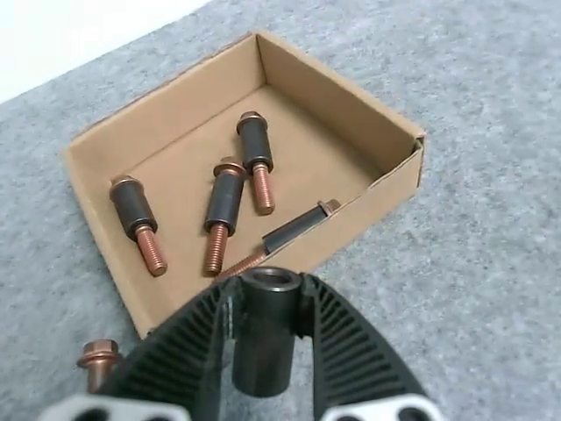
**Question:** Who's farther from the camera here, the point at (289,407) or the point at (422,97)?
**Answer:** the point at (422,97)

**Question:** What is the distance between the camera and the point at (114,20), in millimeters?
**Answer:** 382mm

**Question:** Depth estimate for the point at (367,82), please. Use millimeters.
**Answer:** 280mm

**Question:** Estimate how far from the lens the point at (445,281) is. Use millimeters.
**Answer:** 185mm

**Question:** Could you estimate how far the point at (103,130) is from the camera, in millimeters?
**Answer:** 252mm

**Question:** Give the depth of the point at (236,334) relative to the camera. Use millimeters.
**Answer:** 116mm

